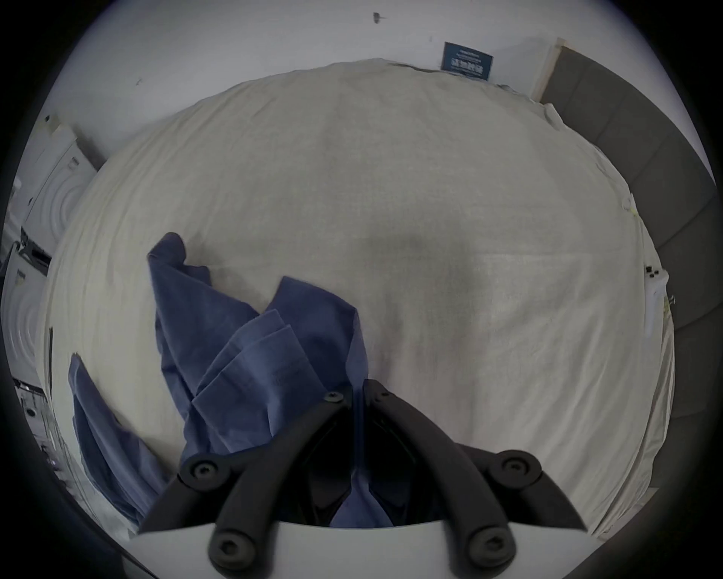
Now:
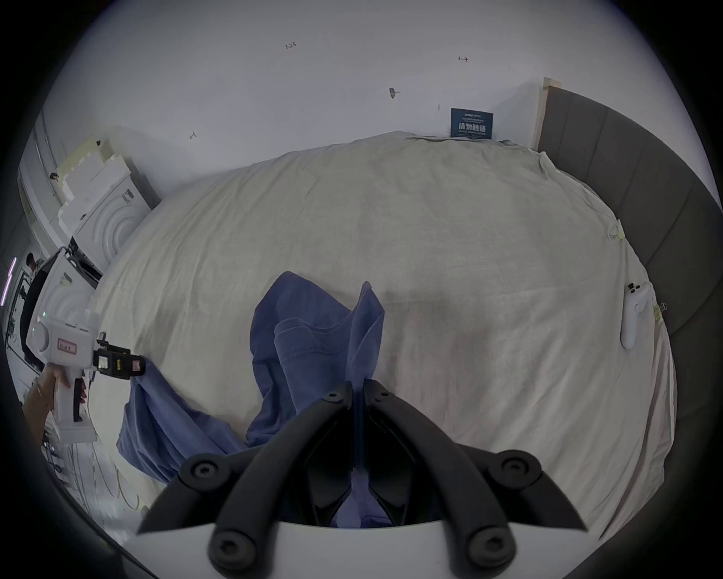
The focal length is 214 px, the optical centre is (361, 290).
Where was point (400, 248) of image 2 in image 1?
[388, 169]
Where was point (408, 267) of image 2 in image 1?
[402, 197]
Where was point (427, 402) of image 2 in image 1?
hidden
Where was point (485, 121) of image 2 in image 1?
[483, 62]
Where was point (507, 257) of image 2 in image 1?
[537, 202]
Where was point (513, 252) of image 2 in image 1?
[542, 197]
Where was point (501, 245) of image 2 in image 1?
[527, 186]
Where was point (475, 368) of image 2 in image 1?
[512, 369]
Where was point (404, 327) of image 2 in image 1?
[401, 301]
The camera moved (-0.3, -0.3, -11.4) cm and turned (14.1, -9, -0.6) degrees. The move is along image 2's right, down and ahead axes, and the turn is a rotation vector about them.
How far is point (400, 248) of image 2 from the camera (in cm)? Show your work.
Same point in image 1: (388, 169)
Lens distortion: too large to triangulate
Depth by eye ~ 30.4 cm
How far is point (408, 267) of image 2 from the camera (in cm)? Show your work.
Same point in image 1: (402, 197)
Lens distortion: small
Without the rotation = (402, 197) rotated by (-14.1, 9, 0.6) degrees = (435, 253)
Disparity in x = 435 - 408 = 27 px
Pixels from centre = 435 - 361 = 74 px
Depth = (focal length * move right - pixels from centre * move ahead) / disparity = (214 * (-0.3) - 74 * (-11.4)) / 27 = (-64.2 - (-843.6)) / 27 = 779.4 / 27 = 28.9 cm
